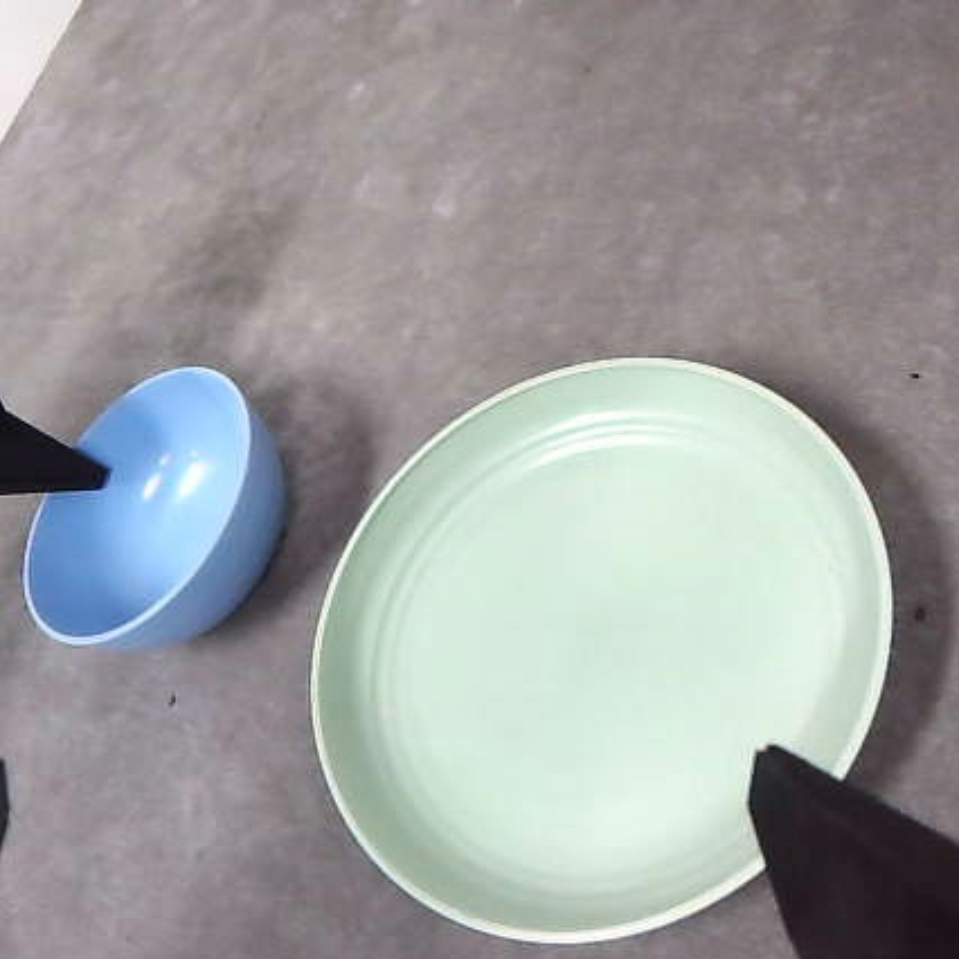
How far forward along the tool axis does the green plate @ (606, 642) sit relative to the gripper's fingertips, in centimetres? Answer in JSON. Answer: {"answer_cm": 20.1}
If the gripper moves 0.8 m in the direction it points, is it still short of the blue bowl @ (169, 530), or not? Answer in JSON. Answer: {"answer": false}
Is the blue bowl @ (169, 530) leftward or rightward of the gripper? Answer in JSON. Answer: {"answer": "left"}
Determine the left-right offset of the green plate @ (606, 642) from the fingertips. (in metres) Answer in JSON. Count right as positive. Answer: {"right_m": 0.076}
